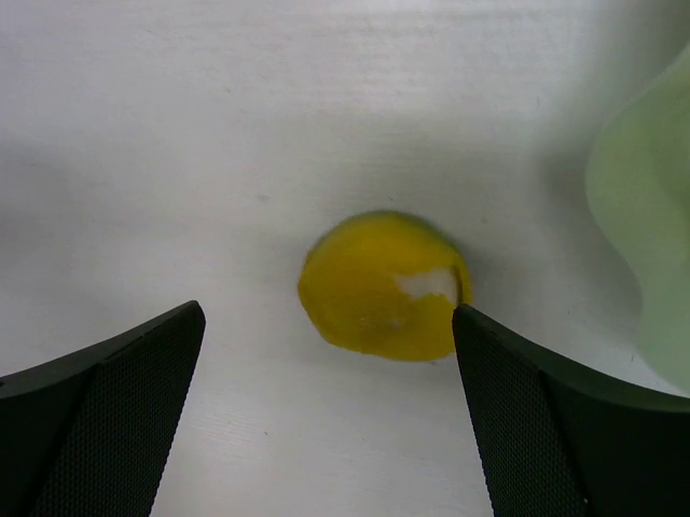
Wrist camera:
| the surface at (263, 388) to the surface at (637, 261) straight line | 22.8cm. |
| depth at the surface at (437, 336) | 18.8cm. |
| spatial distance the surface at (560, 414) to the surface at (437, 336) | 11.1cm. |
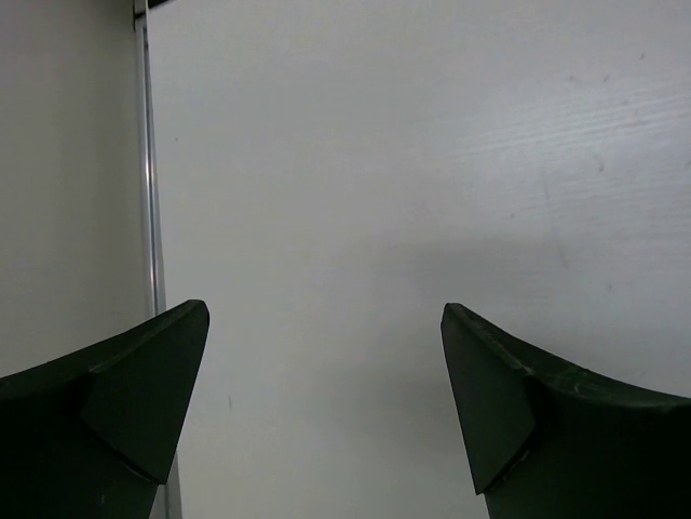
| the surface at (344, 85) to the surface at (103, 234) straight line | 33.1cm. |
| depth at the surface at (185, 385) | 13.1cm. |
| spatial distance the surface at (296, 22) to the surface at (37, 332) | 39.5cm. |
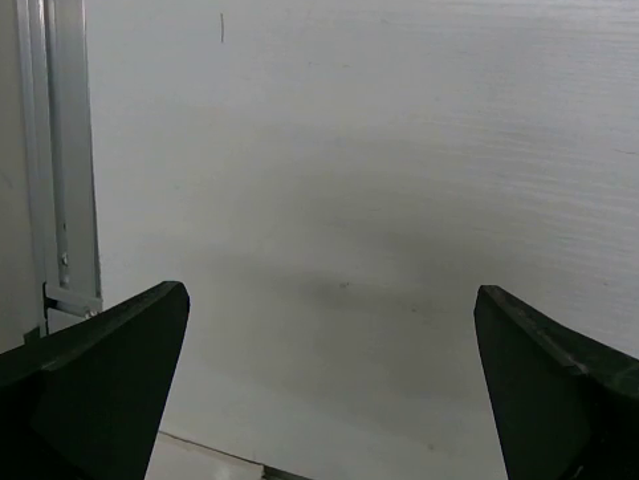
| the surface at (194, 356) to the surface at (538, 208) straight line | 22.0cm. |
| depth at the surface at (432, 135) | 24.2cm. |
| spatial distance the surface at (369, 344) to the surface at (263, 190) | 10.1cm. |
